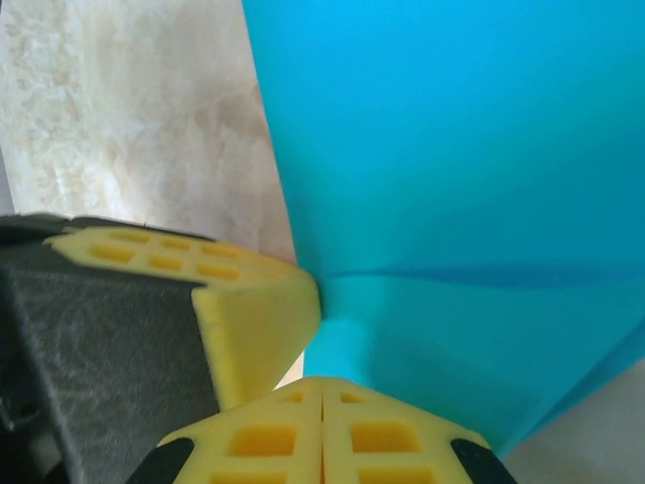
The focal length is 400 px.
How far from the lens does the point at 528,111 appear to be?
6.4 cm

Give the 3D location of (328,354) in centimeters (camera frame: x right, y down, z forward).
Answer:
(0.1, 3.0, 11.1)

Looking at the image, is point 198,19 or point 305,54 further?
point 198,19

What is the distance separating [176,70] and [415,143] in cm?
10.3

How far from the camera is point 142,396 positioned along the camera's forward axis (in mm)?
71

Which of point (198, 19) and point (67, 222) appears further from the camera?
point (198, 19)

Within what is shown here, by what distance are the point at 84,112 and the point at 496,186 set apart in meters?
0.23

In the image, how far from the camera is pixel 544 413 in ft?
0.24

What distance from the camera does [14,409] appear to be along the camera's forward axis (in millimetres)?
66

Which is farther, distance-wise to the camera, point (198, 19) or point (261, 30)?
point (198, 19)

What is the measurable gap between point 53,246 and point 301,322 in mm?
55

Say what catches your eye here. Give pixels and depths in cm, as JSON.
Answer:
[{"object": "paper", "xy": [454, 152], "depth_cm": 7.5}]

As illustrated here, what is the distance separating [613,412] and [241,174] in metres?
0.11

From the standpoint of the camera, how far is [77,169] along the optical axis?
0.25 m

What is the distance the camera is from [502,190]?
0.229 feet

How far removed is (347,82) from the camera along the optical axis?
8.9 centimetres

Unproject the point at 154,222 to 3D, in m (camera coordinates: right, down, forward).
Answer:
(-0.077, -0.011, 0.181)

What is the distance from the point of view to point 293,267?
109mm
